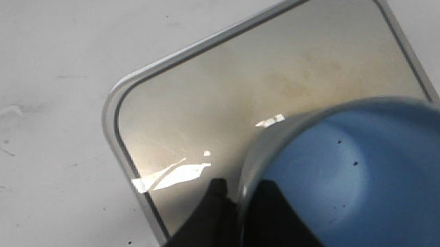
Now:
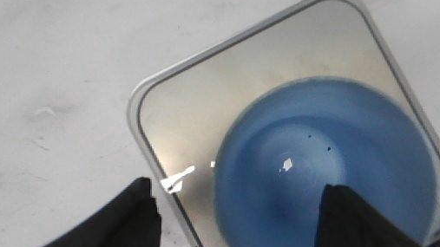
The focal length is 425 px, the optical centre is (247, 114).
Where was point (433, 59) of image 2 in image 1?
out of view
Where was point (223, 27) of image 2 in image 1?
[218, 18]
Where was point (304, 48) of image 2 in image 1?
[311, 43]
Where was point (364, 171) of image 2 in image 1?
[388, 194]
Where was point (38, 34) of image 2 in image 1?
[5, 22]
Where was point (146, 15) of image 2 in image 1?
[129, 2]
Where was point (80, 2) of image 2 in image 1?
out of view
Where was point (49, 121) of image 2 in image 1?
[15, 123]
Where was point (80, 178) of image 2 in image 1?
[50, 188]
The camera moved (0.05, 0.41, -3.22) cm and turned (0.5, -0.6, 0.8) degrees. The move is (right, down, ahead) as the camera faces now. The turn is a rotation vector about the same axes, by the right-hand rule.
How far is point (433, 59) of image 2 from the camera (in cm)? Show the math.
In image 1: out of view, so can't triangulate
Depth ≈ 26.8 cm
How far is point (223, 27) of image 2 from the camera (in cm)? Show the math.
In image 1: (218, 18)
Lens distortion: small
With the camera's turn undone = (218, 18) rotated by (-0.5, 0.6, -0.8) degrees = (221, 22)
Parallax in y = 22 - 27 = -5 px, too small to triangulate
Depth ≈ 26.4 cm
